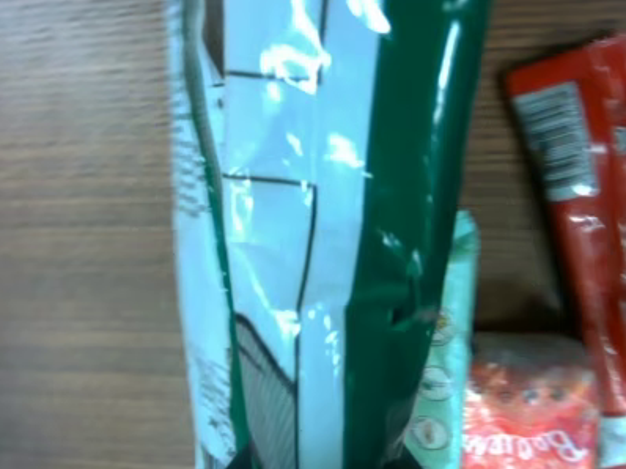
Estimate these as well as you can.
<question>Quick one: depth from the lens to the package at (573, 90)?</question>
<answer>14.1 centimeters</answer>
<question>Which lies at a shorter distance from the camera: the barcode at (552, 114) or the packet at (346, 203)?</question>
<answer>The packet</answer>
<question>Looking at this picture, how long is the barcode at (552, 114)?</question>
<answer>3.2 centimeters</answer>
